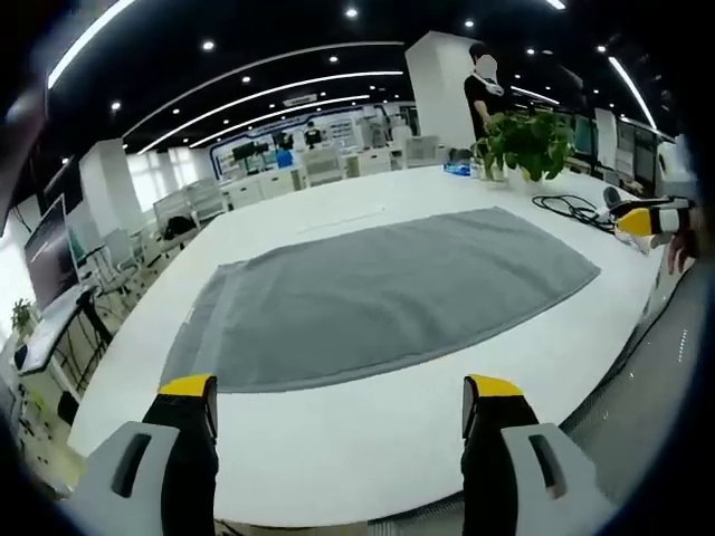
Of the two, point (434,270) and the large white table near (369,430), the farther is point (434,270).
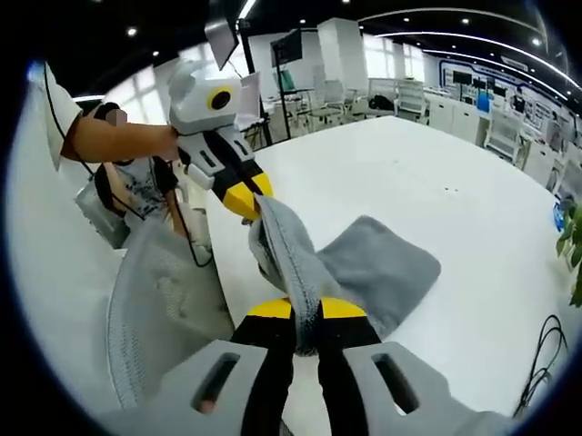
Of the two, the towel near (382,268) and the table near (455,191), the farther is the table.
